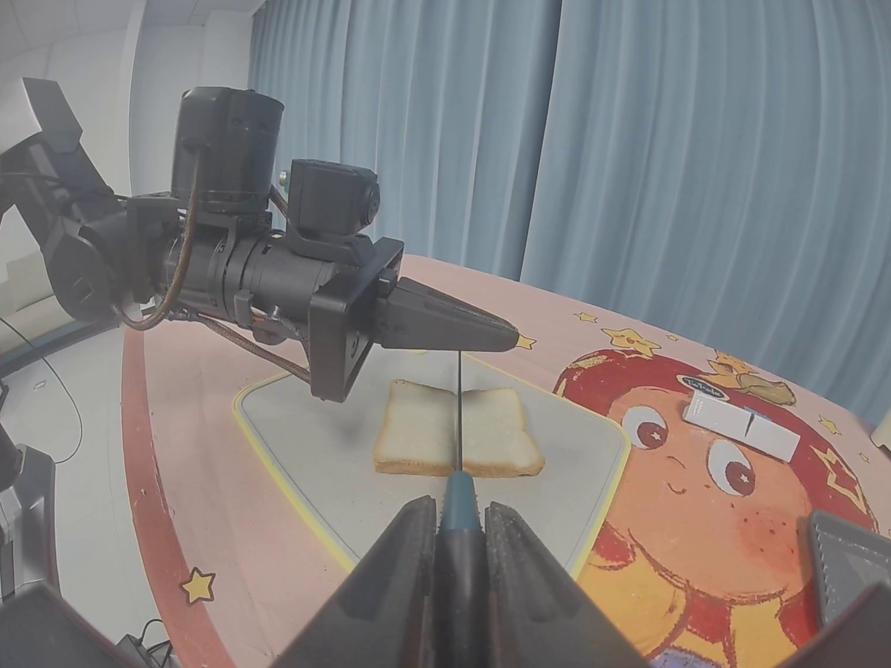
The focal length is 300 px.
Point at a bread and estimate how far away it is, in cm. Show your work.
Position in the image: (418, 440)
Edges: (382, 425), (532, 436)
Span in the image = √((532 - 382)² + (436 - 425)²) = 150 px
Real span ≈ 9.2 cm
Distance from the camera = focal length × real span / span in the image = 300 × 9.2 / 150 = 18.4 cm
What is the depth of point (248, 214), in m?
0.129
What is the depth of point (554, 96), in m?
0.749
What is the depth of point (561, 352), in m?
0.334
